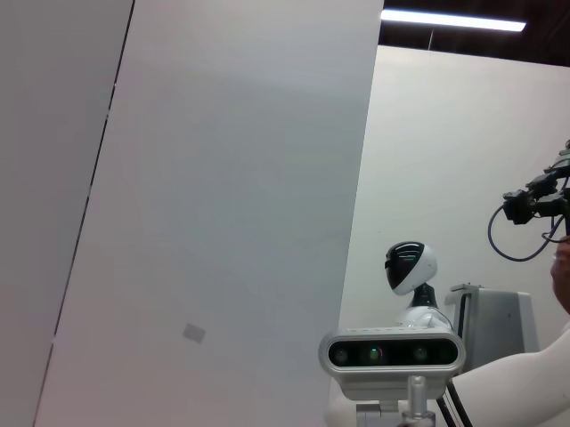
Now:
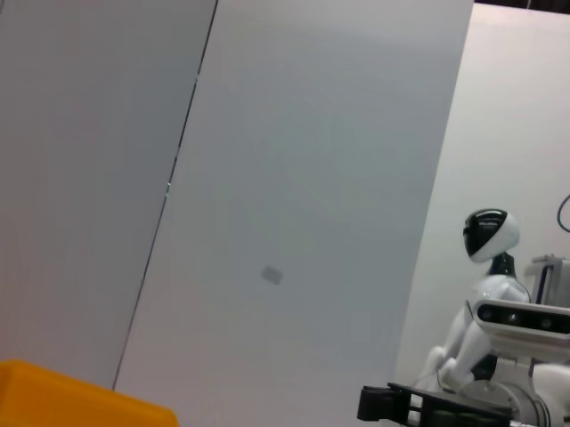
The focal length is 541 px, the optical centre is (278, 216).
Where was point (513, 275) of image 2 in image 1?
[434, 305]
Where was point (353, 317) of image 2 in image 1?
[280, 370]
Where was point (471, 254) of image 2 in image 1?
[394, 287]
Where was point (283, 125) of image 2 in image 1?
[198, 175]
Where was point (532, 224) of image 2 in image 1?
[448, 253]
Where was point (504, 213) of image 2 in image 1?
[421, 245]
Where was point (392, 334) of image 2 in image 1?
[320, 386]
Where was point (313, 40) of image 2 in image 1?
[224, 89]
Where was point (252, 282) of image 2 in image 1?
[172, 342]
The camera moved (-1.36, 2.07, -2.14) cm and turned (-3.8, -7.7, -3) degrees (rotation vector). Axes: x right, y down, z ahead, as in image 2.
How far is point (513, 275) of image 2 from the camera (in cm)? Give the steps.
In image 1: (434, 305)
Lens distortion: small
Corrected for the turn = (434, 305) rotated by (3.8, 7.7, 3) degrees = (510, 282)
Disparity in y = 282 - 275 = 7 px, too small to triangulate
Estimated depth ≈ 192.4 cm
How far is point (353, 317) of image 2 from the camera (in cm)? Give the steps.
In image 1: (280, 370)
Lens distortion: small
Corrected for the turn = (280, 370) rotated by (3.8, 7.7, 3) degrees = (345, 335)
Disparity in y = 335 - 317 = 18 px
Pixels from centre = 335 - 216 = 119 px
Depth = (focal length * move down - pixels from centre * move ahead) / disparity = (541 * 2.07 - 119 * (-2.14)) / 18 = (1119.87 - (-254.66)) / 18 = 1374.53 / 18 = 76.4 cm
